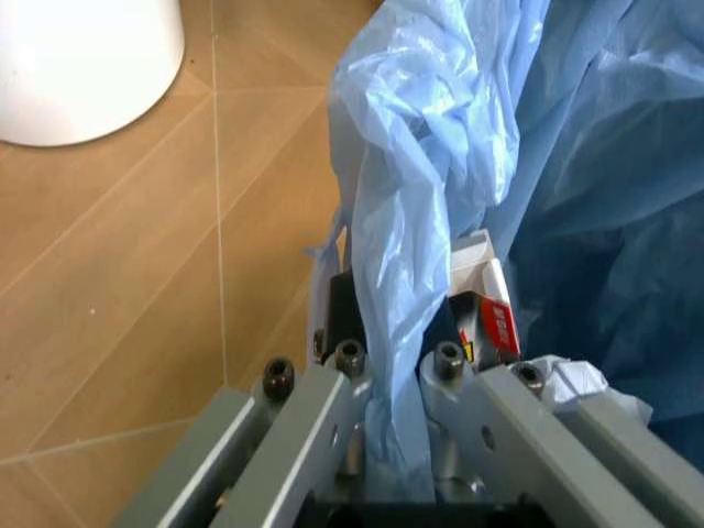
- What depth would a depth sensor at the camera report for the spot at [206, 314]?
a. 942 mm
b. 656 mm
c. 457 mm
- c
- Does the spot at [562, 327] appear closer to the camera than the spot at [425, 180] in this picture?
a. Yes
b. No
- b
- Assess if the spot at [229, 182] is at a larger distance from the camera than the spot at [98, 340].
a. Yes
b. No
- a
- In three-dimensional space, how far apart are the spot at [114, 204] and the spot at [77, 108]?
a. 38 mm
b. 64 mm
c. 107 mm
- c
- Tell me the distance from the viewpoint to the spot at [114, 204].
a. 285 mm
b. 492 mm
c. 849 mm
- b
- Guess how far the spot at [77, 108] is from the lens.
a. 480 mm
b. 154 mm
c. 847 mm
d. 272 mm
- a
